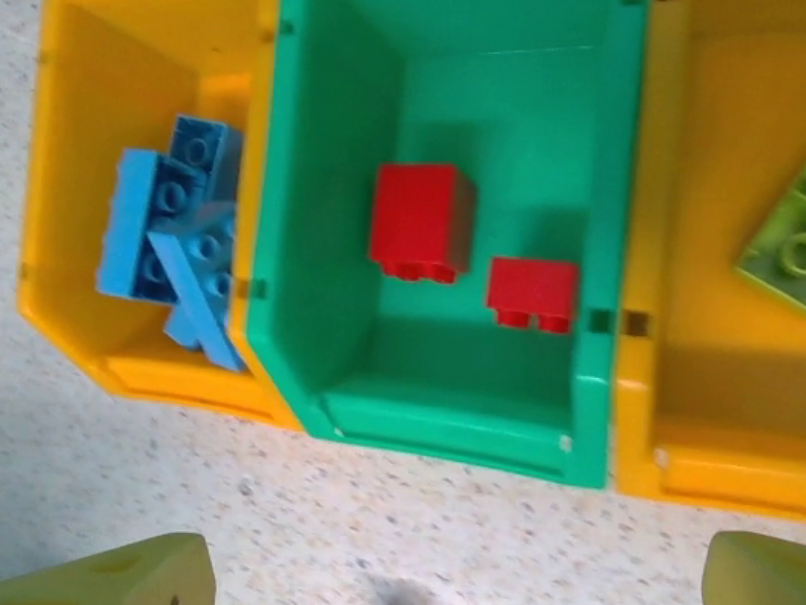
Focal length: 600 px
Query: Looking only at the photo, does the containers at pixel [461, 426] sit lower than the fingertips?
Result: nope
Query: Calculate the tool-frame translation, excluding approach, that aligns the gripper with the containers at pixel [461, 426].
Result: right: 3 mm, down: 49 mm
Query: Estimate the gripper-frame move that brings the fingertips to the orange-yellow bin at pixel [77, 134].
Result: left: 161 mm, up: 38 mm, forward: 200 mm
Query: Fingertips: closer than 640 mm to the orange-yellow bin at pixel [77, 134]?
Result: yep
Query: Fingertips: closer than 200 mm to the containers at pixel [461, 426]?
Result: yep
